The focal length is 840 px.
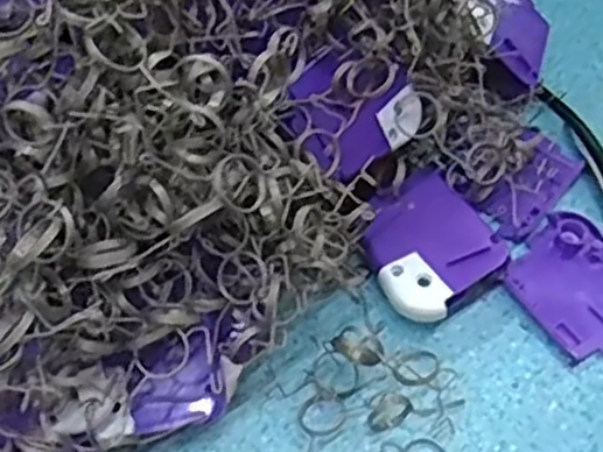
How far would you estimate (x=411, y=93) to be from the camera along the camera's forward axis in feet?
1.12

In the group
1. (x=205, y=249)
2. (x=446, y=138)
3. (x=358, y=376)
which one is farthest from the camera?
(x=446, y=138)

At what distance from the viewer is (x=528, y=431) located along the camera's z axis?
1.061 feet

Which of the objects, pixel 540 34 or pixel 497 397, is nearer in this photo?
pixel 497 397

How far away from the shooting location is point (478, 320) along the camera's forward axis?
1.147ft

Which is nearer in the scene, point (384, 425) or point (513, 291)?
point (384, 425)

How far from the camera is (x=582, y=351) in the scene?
1.107 feet

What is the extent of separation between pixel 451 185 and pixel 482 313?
0.06 m

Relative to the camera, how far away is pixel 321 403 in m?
0.32

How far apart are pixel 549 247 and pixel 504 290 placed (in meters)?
0.03

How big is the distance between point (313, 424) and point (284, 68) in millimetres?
134

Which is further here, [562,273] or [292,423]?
[562,273]

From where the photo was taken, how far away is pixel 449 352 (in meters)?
0.34

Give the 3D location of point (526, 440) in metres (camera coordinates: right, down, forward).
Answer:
(0.085, 0.082, 0.321)

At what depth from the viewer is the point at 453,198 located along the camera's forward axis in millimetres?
358

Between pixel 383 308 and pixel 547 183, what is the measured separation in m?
0.10

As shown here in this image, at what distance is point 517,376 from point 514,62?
0.15 meters

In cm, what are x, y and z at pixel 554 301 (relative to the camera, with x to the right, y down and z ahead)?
(10.4, 3.1, 34.9)

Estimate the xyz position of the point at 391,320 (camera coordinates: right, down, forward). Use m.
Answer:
(0.037, 0.039, 0.344)

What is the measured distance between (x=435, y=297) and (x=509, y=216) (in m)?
0.06

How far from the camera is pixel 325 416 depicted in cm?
31.6

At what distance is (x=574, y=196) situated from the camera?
389 millimetres

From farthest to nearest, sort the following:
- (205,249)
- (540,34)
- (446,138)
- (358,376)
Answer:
(540,34)
(446,138)
(358,376)
(205,249)
